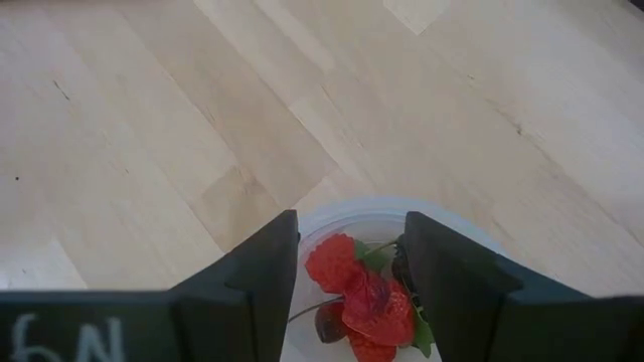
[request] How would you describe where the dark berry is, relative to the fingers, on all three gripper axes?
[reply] 0.2 in left, 3.1 in down and 1.7 in forward
